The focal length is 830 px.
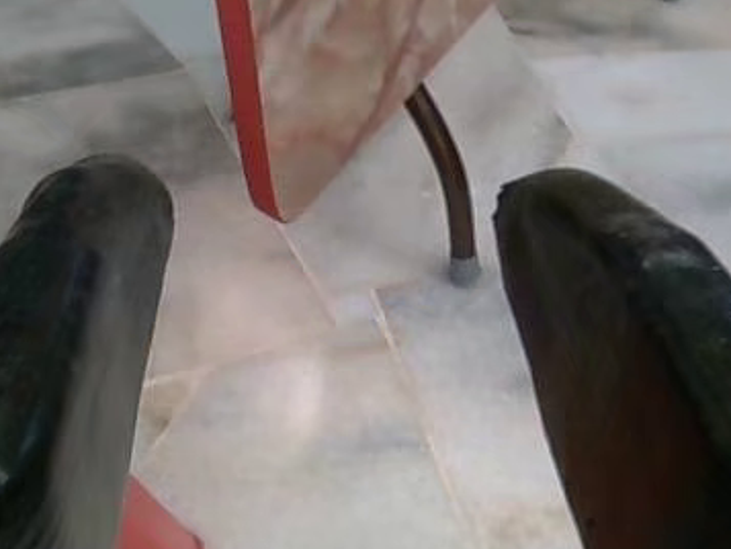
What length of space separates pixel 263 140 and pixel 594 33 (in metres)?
0.627

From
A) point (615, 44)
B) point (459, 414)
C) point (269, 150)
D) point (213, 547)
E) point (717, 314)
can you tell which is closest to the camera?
point (717, 314)

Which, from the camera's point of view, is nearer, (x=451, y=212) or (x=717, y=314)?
(x=717, y=314)

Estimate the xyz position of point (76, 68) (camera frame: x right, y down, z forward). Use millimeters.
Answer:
(-299, -212, 821)

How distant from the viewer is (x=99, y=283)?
0.068 metres

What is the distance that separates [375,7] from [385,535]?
0.372m

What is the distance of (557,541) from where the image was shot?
0.612 metres

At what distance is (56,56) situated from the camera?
827 millimetres

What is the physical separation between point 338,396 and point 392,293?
4.06 inches

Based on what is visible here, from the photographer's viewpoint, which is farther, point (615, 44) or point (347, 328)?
point (615, 44)

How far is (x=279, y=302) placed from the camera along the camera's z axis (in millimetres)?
696

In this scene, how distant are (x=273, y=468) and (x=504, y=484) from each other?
16.9cm

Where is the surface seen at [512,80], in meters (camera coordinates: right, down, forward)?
(0.150, -0.200, 0.849)

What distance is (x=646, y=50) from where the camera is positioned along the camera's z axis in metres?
0.886

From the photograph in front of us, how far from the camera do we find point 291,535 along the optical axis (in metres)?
0.598

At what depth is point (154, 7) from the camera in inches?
34.37

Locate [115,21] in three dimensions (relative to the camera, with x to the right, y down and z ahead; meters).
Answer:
(-0.270, -0.273, 0.858)

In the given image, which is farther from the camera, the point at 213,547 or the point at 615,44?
the point at 615,44

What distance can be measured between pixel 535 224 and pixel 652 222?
13mm

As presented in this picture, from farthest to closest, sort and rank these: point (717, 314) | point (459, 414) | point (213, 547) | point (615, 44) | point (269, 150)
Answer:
point (615, 44) → point (459, 414) → point (213, 547) → point (269, 150) → point (717, 314)

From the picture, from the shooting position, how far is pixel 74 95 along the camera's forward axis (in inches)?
31.66

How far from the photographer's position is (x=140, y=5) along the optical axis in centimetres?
87.3

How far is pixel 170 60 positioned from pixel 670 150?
1.664ft
